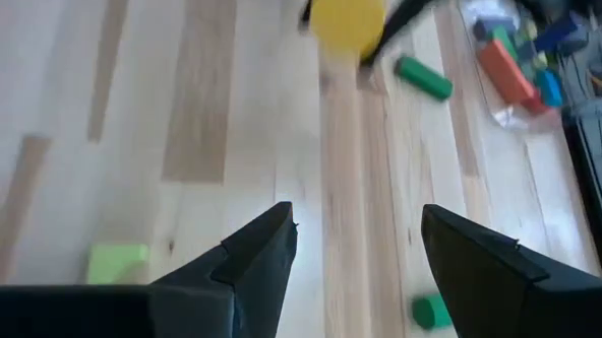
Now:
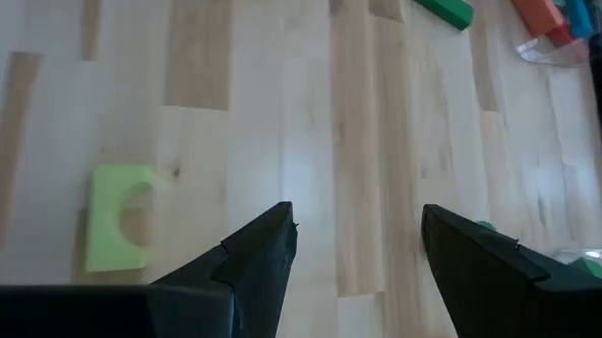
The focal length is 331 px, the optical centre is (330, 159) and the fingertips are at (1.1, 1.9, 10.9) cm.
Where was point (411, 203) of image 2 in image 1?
[399, 269]
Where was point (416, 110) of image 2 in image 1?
[401, 177]
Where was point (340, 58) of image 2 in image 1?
[329, 131]
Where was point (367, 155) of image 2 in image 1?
[355, 223]
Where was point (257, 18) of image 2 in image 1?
[253, 96]
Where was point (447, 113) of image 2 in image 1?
[431, 179]
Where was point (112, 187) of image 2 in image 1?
[107, 267]
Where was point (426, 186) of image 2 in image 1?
[413, 252]
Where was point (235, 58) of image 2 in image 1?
[231, 133]
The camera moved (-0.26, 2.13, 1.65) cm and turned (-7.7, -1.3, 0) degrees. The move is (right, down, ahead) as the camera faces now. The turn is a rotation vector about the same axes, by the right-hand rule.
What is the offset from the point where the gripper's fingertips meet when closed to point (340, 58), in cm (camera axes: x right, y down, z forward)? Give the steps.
Same point in image 1: (329, 131)
Lens distortion: small
With the camera's turn undone = (329, 131) rotated by (7.7, 1.3, 0) degrees = (337, 85)
Disparity in y = 85 - 58 = 27 px
Pixels from centre = 85 - 159 = -74 px
Depth = (focal length × move down - pixels from centre × move ahead) / disparity = (331 × 2.13 - (-74) × 1.65) / 27 = (705.03 - (-122.1)) / 27 = 827.13 / 27 = 30.6 cm
Right of the camera = (x - centre x) × depth / focal length = (340 - 330) × 30.6 / 331 = 0.9 cm
Down from the camera = (y - centre y) × depth / focal length = (58 - 159) × 30.6 / 331 = -9.3 cm
From the fingertips = (right, down, depth) - fingertips = (0.9, -9.3, 30.6) - (1.1, 1.9, 10.9) = (-0.2, -11.2, 19.7) cm
Between the fingers? no
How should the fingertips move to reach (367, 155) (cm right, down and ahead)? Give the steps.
Same point in image 1: (355, 223)
Lens distortion: small
With the camera's turn undone = (355, 223) rotated by (7.7, 1.3, 0) degrees = (362, 178)
Disparity in y = 178 - 155 = 23 px
Pixels from centre = 178 - 159 = 19 px
Depth = (focal length × move down - pixels from centre × move ahead) / disparity = (331 × 2.13 - 19 × 1.65) / 23 = (705.03 - 31.35) / 23 = 673.68 / 23 = 29.3 cm
Right of the camera = (x - centre x) × depth / focal length = (367 - 330) × 29.3 / 331 = 3.3 cm
Down from the camera = (y - centre y) × depth / focal length = (155 - 159) × 29.3 / 331 = -0.4 cm
From the fingertips = (right, down, depth) - fingertips = (3.3, -0.4, 29.3) - (1.1, 1.9, 10.9) = (2.2, -2.3, 18.4) cm
Between the fingers? no
